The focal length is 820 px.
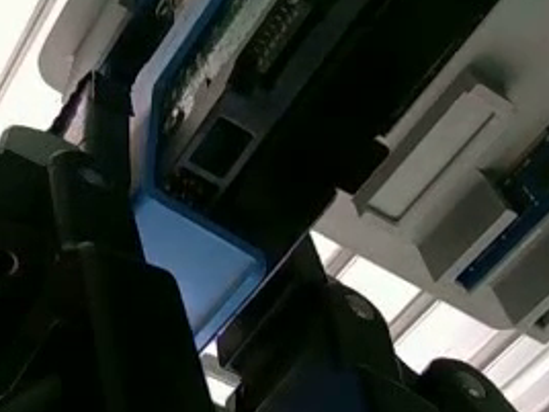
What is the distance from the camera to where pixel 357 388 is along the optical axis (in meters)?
0.105

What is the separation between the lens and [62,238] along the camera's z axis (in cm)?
9.9

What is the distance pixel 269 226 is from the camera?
11.8 cm

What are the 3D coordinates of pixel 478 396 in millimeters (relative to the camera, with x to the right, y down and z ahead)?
(29, 27, 124)

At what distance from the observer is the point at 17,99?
0.875 ft

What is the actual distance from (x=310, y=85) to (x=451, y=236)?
0.633 feet

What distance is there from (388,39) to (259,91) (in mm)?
17

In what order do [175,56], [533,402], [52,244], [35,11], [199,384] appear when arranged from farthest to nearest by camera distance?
[533,402] → [35,11] → [175,56] → [52,244] → [199,384]

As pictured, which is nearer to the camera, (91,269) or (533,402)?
(91,269)

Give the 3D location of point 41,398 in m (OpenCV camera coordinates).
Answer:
(-0.024, 0.020, 0.081)

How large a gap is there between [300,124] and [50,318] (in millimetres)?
41

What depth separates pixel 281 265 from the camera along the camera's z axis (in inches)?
5.29

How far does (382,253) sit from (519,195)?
0.167 ft

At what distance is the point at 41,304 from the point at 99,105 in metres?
0.054

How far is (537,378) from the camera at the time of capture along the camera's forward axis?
0.355 metres

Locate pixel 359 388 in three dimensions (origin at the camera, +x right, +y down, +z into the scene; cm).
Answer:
(1.0, 2.3, 10.5)

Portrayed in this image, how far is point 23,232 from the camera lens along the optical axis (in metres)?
0.107

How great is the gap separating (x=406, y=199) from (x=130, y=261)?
0.199 metres

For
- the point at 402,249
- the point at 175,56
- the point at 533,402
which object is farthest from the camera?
the point at 533,402

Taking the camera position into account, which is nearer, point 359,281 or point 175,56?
point 175,56

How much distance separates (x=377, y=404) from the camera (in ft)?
0.335

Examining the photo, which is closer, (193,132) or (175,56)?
(193,132)

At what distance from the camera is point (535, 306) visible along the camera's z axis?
0.297 m
